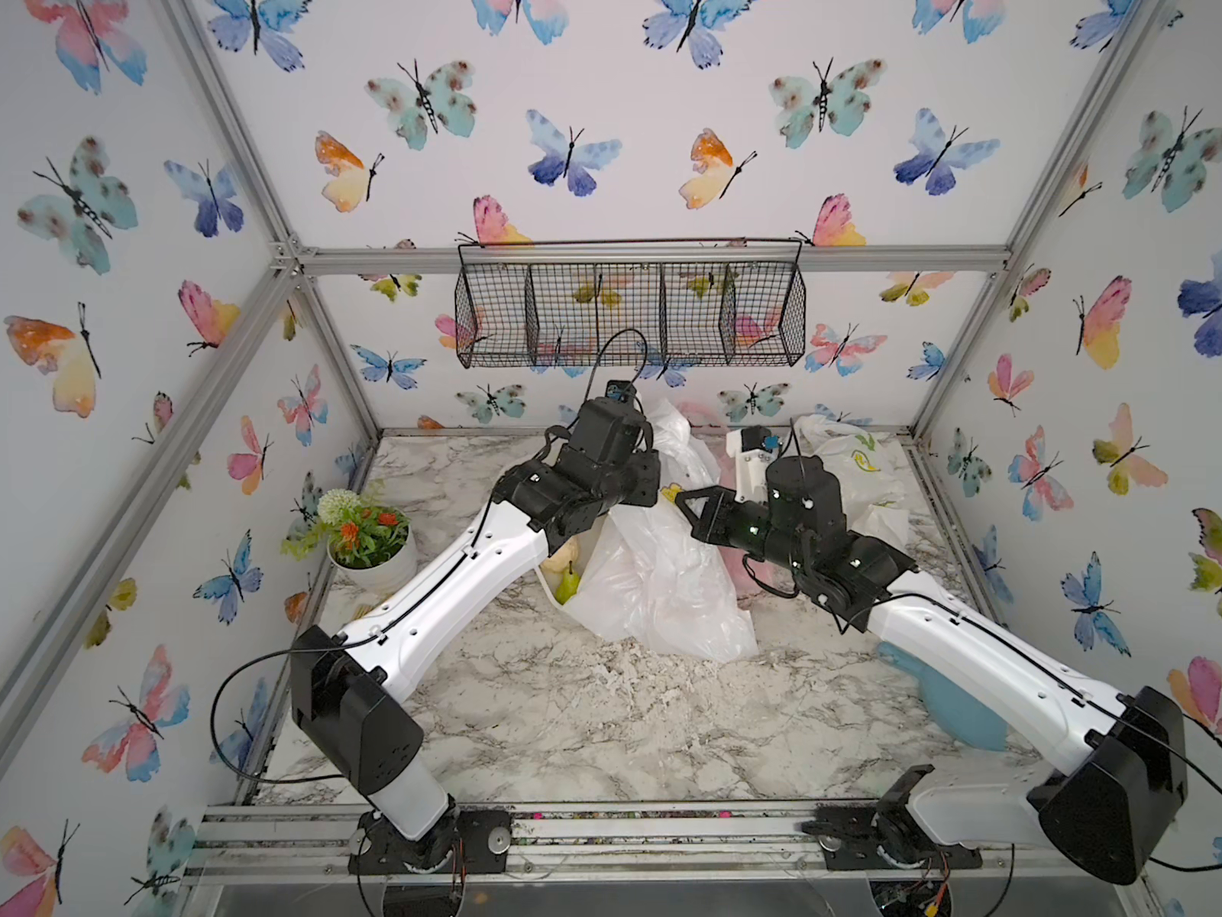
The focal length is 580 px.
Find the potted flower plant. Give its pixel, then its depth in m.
(370, 548), 0.854 m
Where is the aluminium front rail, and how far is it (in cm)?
(686, 838), 76.7 cm
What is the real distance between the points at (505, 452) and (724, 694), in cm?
64.5
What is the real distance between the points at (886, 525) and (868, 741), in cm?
32.4
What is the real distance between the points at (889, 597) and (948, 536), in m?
0.682
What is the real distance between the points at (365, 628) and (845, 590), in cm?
42.3
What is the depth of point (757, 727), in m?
0.851
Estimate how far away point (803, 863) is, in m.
0.735
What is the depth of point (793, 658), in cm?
91.8
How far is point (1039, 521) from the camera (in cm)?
92.1
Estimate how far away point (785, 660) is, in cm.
91.7
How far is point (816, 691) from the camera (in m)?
0.882
